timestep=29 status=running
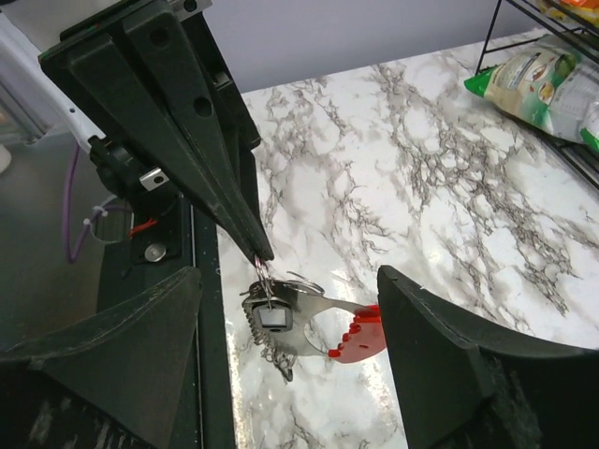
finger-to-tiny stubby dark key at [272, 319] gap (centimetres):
5.9
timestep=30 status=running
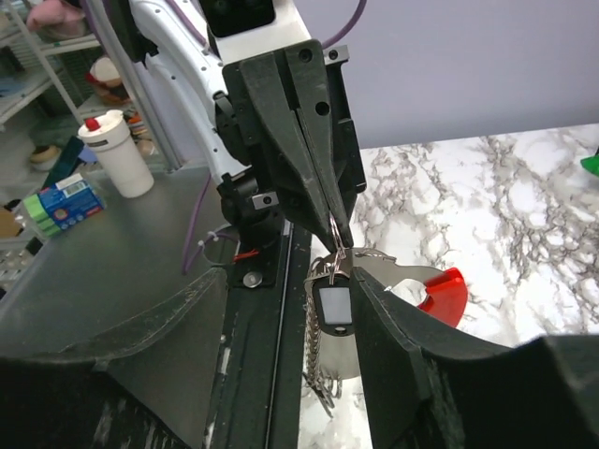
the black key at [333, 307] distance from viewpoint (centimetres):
16.4
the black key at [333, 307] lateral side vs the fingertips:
right
